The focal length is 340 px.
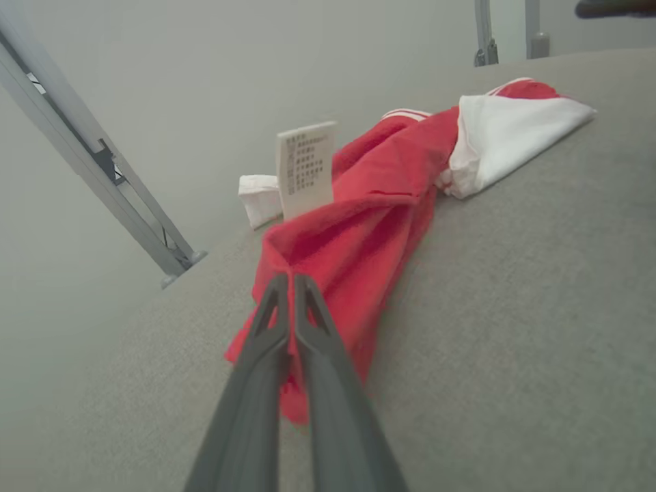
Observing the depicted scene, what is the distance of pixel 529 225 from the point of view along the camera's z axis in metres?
0.233

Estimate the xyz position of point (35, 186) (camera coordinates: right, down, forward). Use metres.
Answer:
(-0.421, -0.086, 0.441)

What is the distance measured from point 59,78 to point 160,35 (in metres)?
0.163

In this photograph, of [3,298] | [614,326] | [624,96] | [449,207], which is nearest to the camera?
[614,326]

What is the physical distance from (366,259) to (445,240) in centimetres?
9.3

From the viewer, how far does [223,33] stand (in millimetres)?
554

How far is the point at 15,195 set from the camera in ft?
1.403

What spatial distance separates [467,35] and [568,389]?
3.465 ft

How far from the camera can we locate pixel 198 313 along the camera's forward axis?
288mm

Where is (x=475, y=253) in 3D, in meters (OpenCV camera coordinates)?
(0.094, 0.005, 0.228)

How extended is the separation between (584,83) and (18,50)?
68.8 centimetres

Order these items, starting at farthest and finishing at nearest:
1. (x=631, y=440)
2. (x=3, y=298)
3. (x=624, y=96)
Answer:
(x=3, y=298) > (x=624, y=96) > (x=631, y=440)

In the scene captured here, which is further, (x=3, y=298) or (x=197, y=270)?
(x=3, y=298)

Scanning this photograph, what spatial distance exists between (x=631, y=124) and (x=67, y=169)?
658 mm

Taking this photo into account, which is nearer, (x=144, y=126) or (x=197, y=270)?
(x=197, y=270)

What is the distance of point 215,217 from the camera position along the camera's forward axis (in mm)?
650

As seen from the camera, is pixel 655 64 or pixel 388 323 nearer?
pixel 388 323

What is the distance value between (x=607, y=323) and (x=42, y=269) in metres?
0.650

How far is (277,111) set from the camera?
66.1 centimetres

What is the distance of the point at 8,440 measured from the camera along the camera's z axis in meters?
0.258

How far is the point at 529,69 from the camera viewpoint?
1.522 ft

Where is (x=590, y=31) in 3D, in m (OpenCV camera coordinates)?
(0.620, -0.506, 0.812)

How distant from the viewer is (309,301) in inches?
3.57
